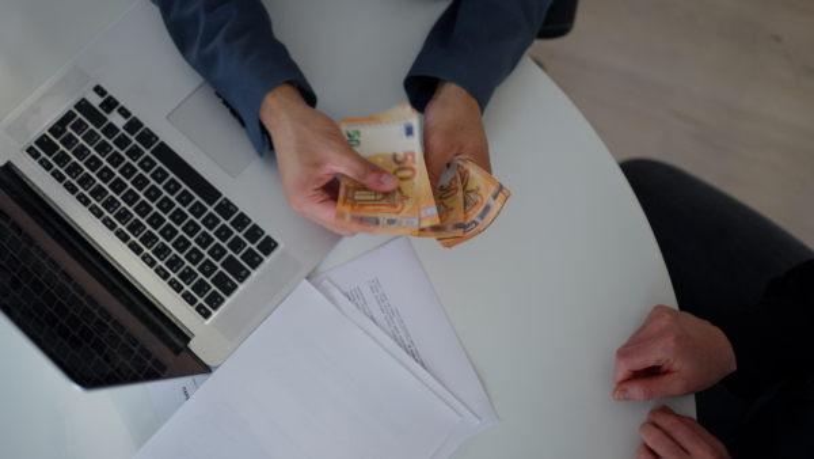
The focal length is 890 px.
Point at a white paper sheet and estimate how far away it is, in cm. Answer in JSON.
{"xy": [411, 318], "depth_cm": 99.4}
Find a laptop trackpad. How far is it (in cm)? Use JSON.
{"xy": [213, 131], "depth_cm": 103.2}
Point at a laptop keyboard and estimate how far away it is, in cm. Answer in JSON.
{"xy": [153, 200], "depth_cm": 99.3}
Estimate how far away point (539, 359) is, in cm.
99.5
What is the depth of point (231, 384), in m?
0.953
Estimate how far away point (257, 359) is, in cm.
96.1
